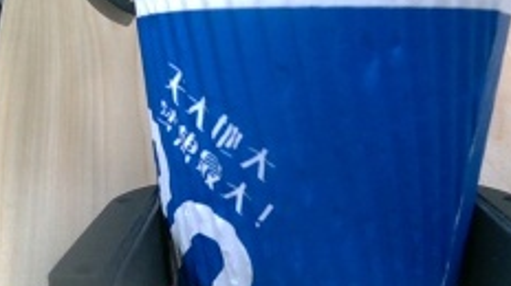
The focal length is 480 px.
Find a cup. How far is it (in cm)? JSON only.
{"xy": [322, 29], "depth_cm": 5.7}
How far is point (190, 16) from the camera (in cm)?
6.2
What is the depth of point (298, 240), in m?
0.07
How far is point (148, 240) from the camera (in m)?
0.08
